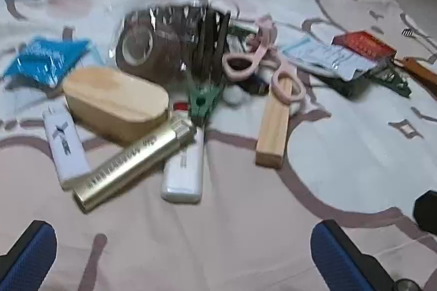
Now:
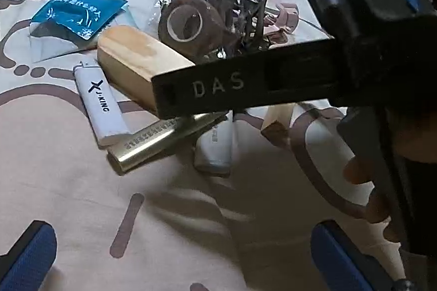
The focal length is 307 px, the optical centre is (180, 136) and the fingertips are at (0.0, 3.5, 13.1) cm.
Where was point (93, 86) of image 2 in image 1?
[58, 131]
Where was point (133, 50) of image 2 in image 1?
[96, 87]
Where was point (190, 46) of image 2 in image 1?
[147, 67]
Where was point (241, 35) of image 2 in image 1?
[199, 49]
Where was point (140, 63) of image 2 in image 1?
[103, 98]
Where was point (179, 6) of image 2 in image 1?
[129, 32]
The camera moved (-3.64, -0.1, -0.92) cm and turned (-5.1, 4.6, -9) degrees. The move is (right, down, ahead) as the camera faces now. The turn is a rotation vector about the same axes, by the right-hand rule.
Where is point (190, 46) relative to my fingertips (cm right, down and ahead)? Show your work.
Match in image 1: (147, 67)
Lens distortion: small
Corrected for the turn = (147, 67) rotated by (5.1, -4.6, 9) degrees = (135, 30)
Parallax in x = 135 - 190 = -55 px
Pixels from centre = 135 - 180 = -45 px
Depth = (focal length × move right - pixels from centre × move ahead) / parallax = (307 × (-3.64) - (-45) × (-0.92)) / (-55) = (-1117.48 - 41.4) / (-55) = -1158.88 / (-55) = 21.1 cm
Right of the camera ≈ 0.7 cm
Down from the camera ≈ -6.4 cm
Offset = (right, down, depth) - fingertips = (0.7, -6.4, 21.1) - (0.0, 3.5, 13.1) = (0.7, -9.9, 8.0) cm
Between the fingers? no
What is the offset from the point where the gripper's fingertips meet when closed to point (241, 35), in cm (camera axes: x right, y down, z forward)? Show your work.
Match in image 1: (199, 49)
Lens distortion: small
Corrected for the turn = (199, 49) rotated by (5.1, -4.6, 9) degrees = (191, 21)
Parallax in x = 191 - 241 = -50 px
Pixels from centre = 191 - 180 = 11 px
Depth = (focal length × move right - pixels from centre × move ahead) / parallax = (307 × (-3.64) - 11 × (-0.92)) / (-50) = (-1117.48 - (-10.12)) / (-50) = -1107.36 / (-50) = 22.1 cm
Right of the camera ≈ 4.6 cm
Down from the camera ≈ -7.8 cm
Offset = (right, down, depth) - fingertips = (4.6, -7.8, 22.1) - (0.0, 3.5, 13.1) = (4.6, -11.3, 9.0) cm
Between the fingers? no
